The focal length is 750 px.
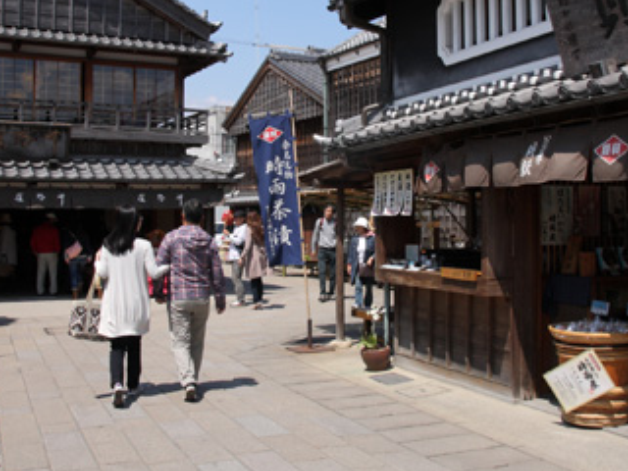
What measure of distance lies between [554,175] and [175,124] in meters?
16.5

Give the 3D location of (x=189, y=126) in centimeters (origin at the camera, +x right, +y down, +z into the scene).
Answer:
(-375, -330, 2243)

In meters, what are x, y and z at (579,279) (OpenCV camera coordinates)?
(3.04, 0.50, 8.53)

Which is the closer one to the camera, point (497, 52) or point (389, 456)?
point (389, 456)

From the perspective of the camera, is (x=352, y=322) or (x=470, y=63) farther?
(x=352, y=322)

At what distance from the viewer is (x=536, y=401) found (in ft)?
28.8

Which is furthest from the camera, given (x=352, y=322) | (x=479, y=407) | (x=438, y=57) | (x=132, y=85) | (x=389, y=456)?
(x=132, y=85)

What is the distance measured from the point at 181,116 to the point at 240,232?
5.66 m

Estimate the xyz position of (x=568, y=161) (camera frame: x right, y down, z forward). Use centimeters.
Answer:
(246, -72, 715)

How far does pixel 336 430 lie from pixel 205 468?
5.40 feet

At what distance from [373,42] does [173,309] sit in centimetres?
1506

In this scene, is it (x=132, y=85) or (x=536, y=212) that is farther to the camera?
(x=132, y=85)

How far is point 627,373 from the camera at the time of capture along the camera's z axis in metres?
7.64

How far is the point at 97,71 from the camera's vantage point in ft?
70.6

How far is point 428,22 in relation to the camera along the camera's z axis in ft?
36.3

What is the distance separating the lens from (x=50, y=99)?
2090 cm

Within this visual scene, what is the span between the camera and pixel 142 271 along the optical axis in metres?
8.94

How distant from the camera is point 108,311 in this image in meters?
8.61

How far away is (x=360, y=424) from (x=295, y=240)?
4.15 m

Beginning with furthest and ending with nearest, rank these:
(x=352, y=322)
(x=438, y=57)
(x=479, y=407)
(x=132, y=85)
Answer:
(x=132, y=85)
(x=352, y=322)
(x=438, y=57)
(x=479, y=407)

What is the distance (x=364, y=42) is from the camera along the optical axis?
74.2 feet

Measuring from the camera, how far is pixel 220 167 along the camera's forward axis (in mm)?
21624

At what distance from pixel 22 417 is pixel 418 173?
567 centimetres
